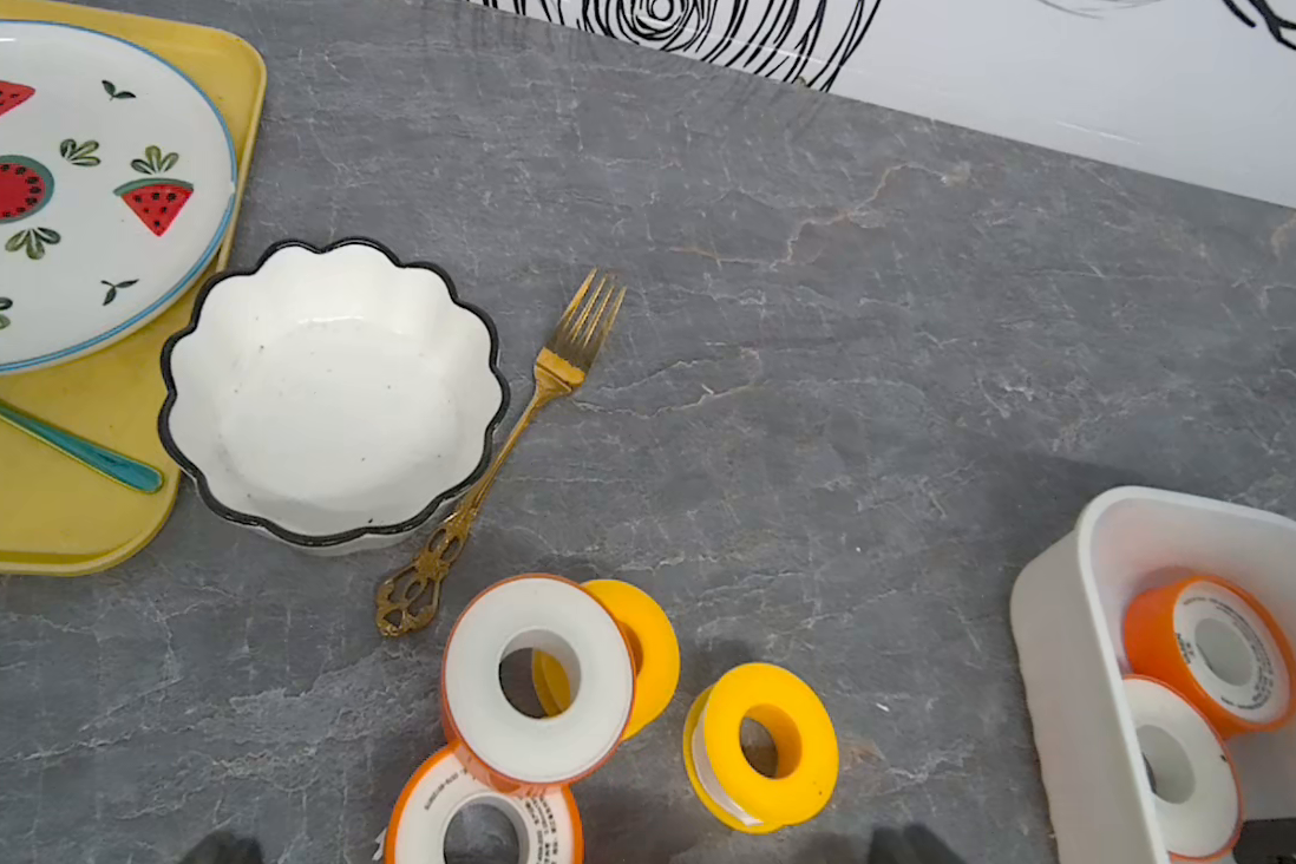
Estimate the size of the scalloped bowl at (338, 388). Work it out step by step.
Actual span ≈ 13.8 cm
Opposite edges: (179, 333), (488, 454)
Span in pixels = sqrt((488 - 179)^2 + (454 - 333)^2) = 332 px
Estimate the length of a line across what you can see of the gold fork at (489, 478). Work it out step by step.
Actual span ≈ 21.9 cm
Opposite edges: (384, 635), (621, 283)
Span in pixels = sqrt((621 - 384)^2 + (635 - 283)^2) = 424 px
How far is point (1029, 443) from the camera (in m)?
0.456
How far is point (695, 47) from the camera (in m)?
0.584
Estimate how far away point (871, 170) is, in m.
0.545
